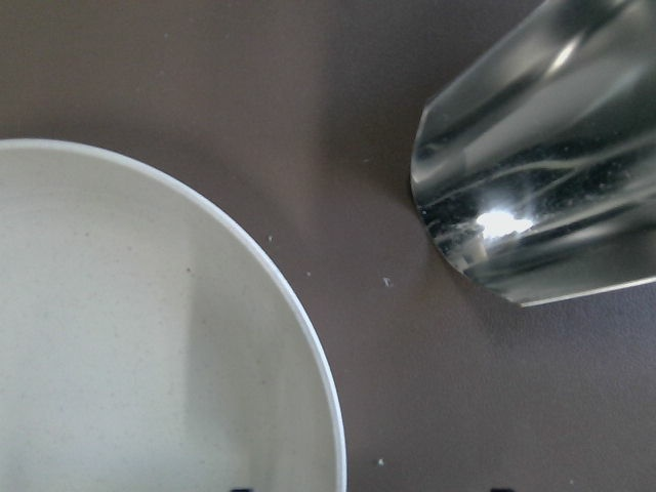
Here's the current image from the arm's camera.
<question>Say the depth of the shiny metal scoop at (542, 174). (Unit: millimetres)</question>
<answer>147 mm</answer>
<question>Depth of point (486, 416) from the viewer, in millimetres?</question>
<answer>165 mm</answer>
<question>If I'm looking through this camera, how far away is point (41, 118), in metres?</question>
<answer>0.178 m</answer>
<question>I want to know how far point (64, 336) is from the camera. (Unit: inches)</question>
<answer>6.8 in</answer>
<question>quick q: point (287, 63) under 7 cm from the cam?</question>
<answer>no</answer>
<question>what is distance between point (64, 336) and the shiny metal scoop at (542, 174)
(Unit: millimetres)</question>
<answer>174 mm</answer>
